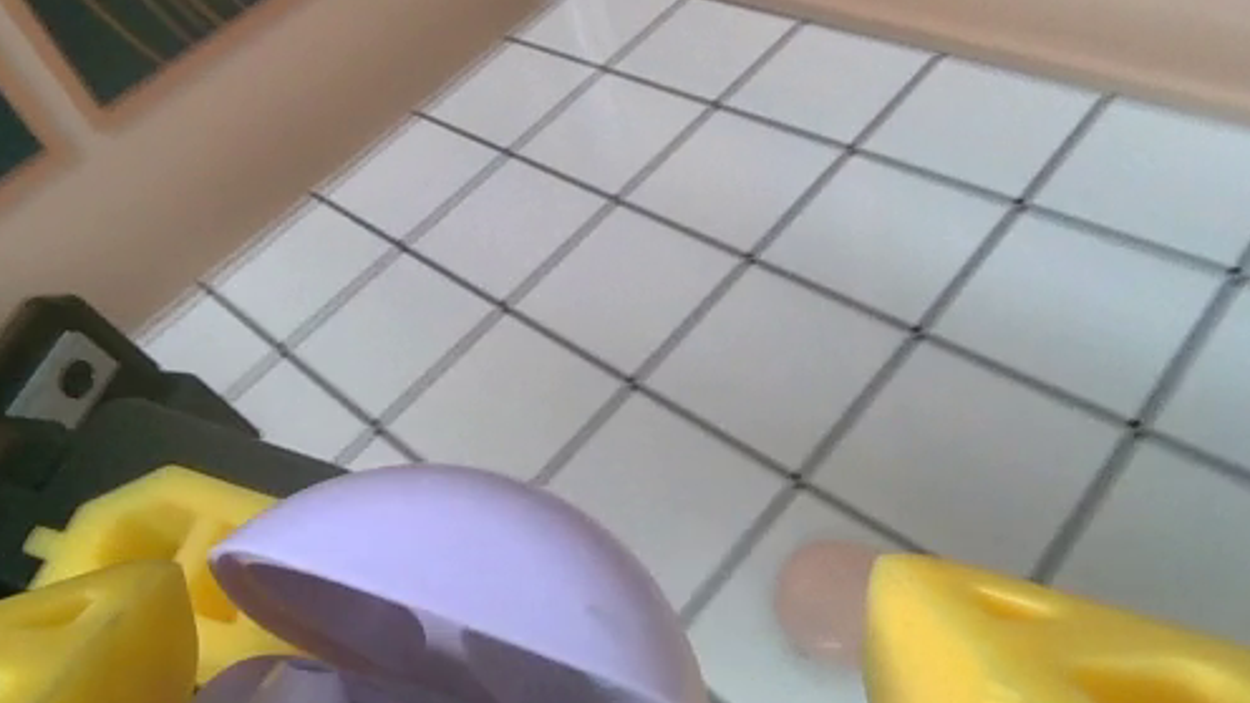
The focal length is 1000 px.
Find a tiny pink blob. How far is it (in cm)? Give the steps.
Location: (827, 598)
Edge pixels: (812, 658), (831, 541)
Size in pixels = sqrt((831 - 812)^2 + (658 - 541)^2) = 119 px
Real size: about 4.6 cm
Depth = focal length * real size / size in pixels = 1000 * 4.6 / 119 = 38.7 cm
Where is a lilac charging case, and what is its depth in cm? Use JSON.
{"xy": [459, 603], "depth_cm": 8.1}
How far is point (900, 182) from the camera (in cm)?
55.4
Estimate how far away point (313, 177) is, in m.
0.73
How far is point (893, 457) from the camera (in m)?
0.44
